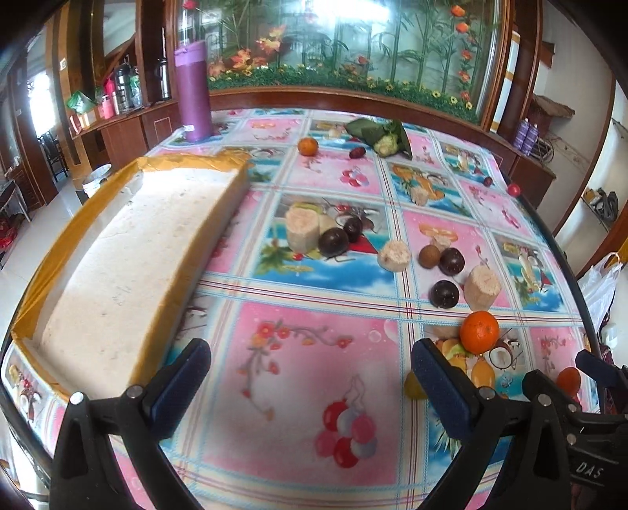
camera-nearest of the purple flask located at (194, 92) and point (191, 161)	Point (191, 161)
the purple flask located at (194, 92) to the white foam tray located at (129, 267) dist	36.3 centimeters
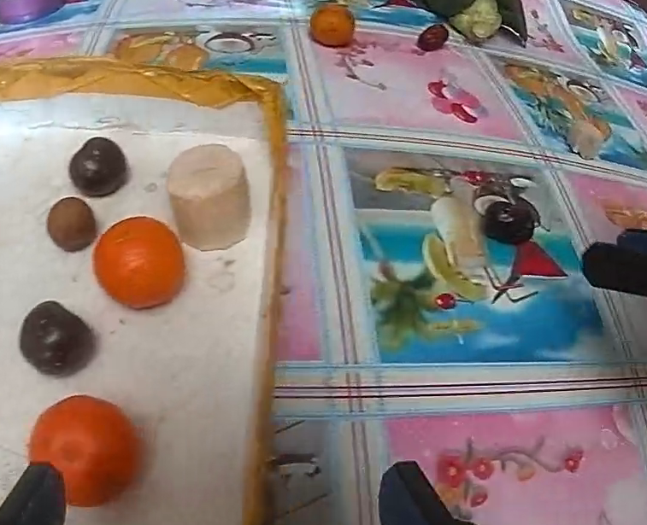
camera-nearest of point (9, 318) and point (117, 519)	Point (117, 519)
point (9, 318) to point (631, 215) dist	34.4 centimeters
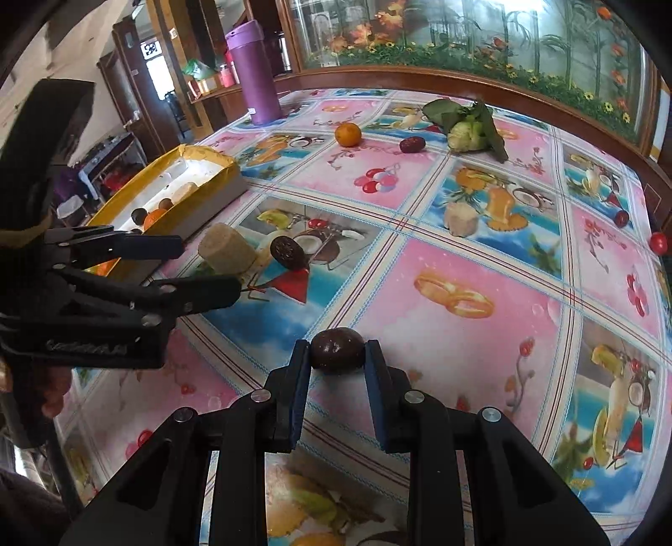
camera-nearest of the dark brown passion fruit located at (337, 348) and point (366, 206)	The dark brown passion fruit located at (337, 348)
point (366, 206) to the dark brown passion fruit located at (337, 348) dist	13.4 centimeters
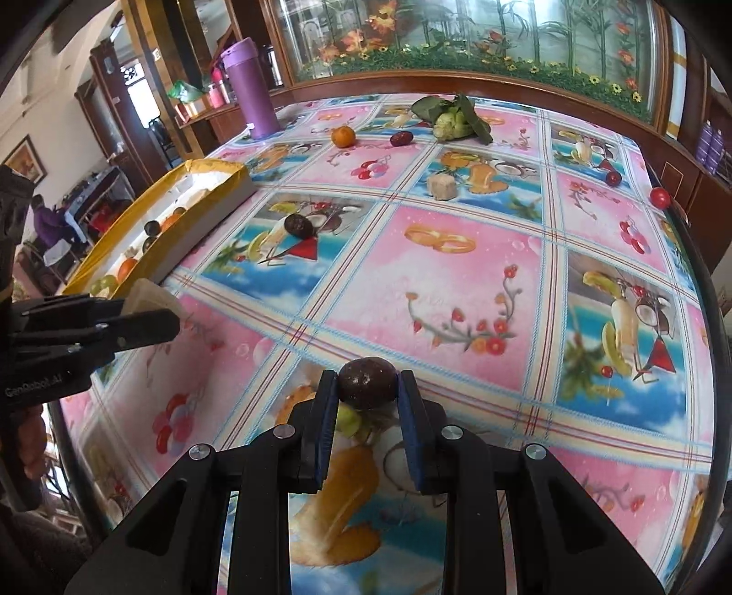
camera-nearest of point (496, 240) and the dark brown passion fruit located at (367, 382)	The dark brown passion fruit located at (367, 382)
the dark brown passion fruit located at (367, 382) to point (195, 96) dist	218.2 centimeters
